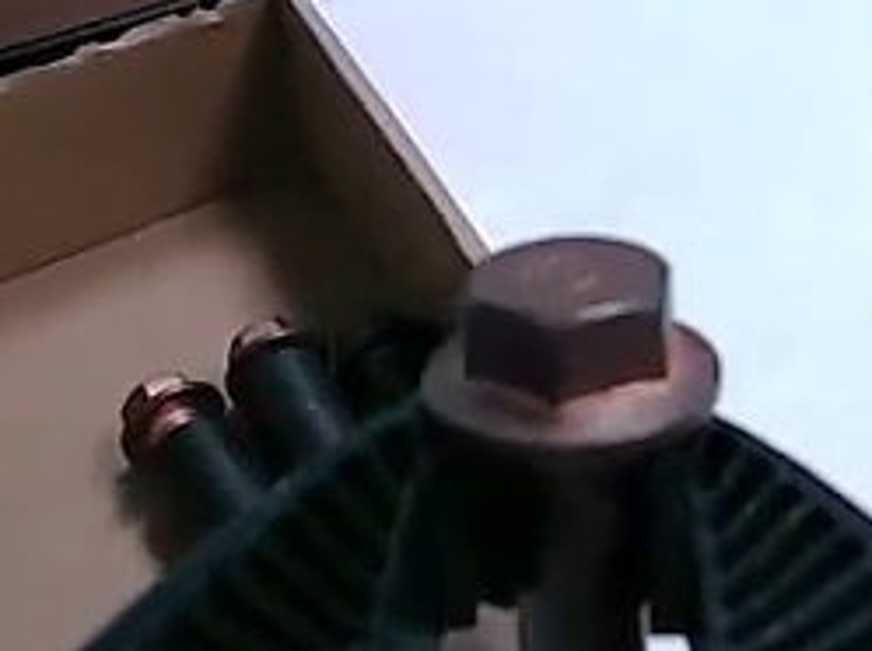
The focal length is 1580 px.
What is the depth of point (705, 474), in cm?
11.9
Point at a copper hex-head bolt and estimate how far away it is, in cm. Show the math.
Pixel: (569, 358)
Opposite edges: (572, 239), (572, 453)
Size in the image = 453 - 239 = 214 px
Real size ≈ 1.7 cm
Distance = focal length × real size / size in the image = 1580 × 1.7 / 214 = 12.6 cm
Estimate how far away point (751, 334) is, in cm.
33.5
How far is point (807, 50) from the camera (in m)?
0.408
